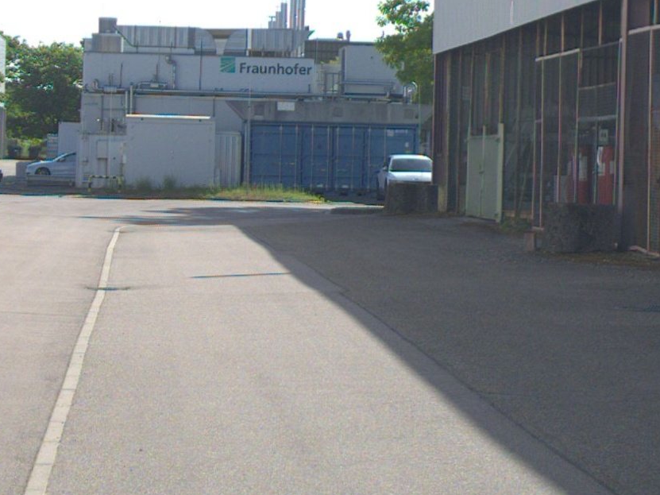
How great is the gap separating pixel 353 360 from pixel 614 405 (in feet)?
11.8

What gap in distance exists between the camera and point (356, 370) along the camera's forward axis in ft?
62.1

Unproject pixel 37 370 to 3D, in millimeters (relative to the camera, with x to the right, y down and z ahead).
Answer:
(-2016, 848, 18740)

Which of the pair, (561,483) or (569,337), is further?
(569,337)

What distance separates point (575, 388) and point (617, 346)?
3.69 meters

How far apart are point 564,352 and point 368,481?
7.68 metres

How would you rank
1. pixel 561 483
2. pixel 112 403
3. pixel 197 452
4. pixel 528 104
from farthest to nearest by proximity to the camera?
pixel 528 104 > pixel 112 403 > pixel 197 452 > pixel 561 483

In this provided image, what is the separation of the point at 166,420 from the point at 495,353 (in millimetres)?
5277

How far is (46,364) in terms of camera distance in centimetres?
1938

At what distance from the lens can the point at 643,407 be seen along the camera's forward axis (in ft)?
53.5

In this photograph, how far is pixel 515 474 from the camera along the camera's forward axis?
1288 centimetres

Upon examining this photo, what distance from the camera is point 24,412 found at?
15871 mm

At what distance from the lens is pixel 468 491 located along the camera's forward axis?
40.3 feet

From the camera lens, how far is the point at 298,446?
14297 millimetres

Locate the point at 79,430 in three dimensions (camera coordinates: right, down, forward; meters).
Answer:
(-1.41, 1.02, 15.23)

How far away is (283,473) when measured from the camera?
13127 millimetres

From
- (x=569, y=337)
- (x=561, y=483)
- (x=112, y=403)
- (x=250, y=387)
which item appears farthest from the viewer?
(x=569, y=337)

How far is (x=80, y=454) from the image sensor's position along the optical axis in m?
14.0

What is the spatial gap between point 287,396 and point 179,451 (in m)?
3.07

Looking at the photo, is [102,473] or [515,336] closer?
[102,473]

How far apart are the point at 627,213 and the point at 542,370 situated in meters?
21.3

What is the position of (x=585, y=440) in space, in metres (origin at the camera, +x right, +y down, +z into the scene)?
(1.35, 1.01, 14.52)
